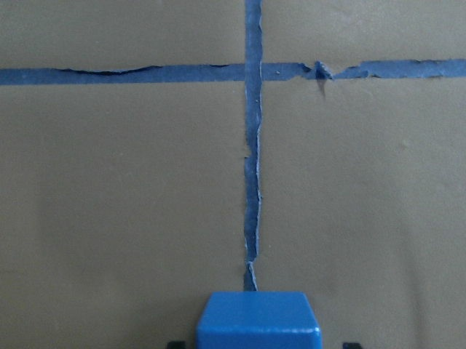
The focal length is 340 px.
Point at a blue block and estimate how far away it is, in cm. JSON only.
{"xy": [238, 320], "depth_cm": 14.1}
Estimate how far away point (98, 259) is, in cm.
18.9
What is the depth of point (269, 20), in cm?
18.9
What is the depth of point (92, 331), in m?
0.187
